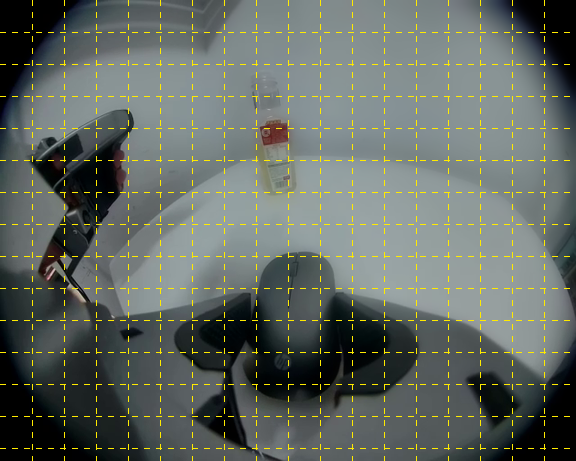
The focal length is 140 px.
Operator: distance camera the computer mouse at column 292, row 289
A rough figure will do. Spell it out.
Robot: Eighty-four millimetres.
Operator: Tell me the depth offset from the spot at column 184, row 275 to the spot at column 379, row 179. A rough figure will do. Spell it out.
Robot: One hundred thirty-one millimetres.
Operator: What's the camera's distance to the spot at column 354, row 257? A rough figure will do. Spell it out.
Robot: One hundred thirty-seven millimetres.
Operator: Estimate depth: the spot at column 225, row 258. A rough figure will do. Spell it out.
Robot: One hundred fifty-four millimetres.
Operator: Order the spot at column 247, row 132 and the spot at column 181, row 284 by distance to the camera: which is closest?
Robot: The spot at column 181, row 284.
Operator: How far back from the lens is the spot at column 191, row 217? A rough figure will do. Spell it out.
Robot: Two hundred forty millimetres.
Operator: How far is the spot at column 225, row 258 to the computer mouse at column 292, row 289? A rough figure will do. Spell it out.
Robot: One hundred seven millimetres.
